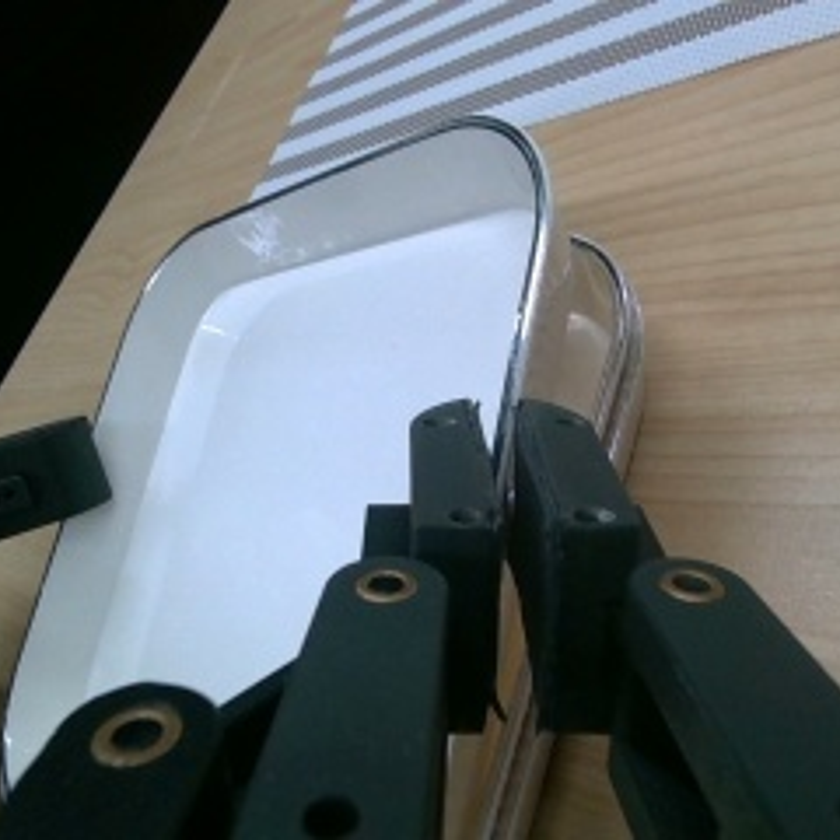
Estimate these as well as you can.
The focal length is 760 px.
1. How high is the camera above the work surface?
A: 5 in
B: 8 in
A: 5 in
